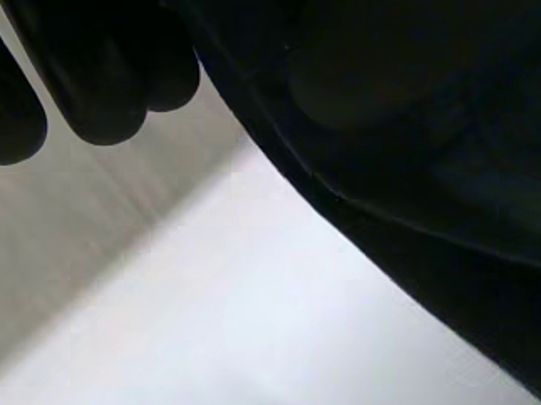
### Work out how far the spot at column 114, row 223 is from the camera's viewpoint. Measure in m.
0.639 m

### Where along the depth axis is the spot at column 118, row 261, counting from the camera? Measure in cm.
64.5 cm

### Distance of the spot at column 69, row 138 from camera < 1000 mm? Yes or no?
yes

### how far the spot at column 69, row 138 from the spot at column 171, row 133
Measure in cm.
10.7 cm

